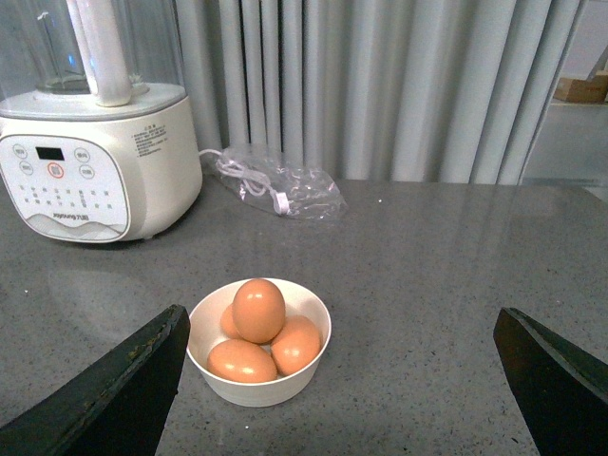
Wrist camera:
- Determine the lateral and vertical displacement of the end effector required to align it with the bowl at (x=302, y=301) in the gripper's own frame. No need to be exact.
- left: 0.01 m / down: 0.16 m
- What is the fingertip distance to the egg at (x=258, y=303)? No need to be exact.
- 0.20 m
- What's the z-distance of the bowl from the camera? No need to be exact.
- 0.35 m
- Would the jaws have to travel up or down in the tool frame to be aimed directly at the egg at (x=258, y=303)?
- down
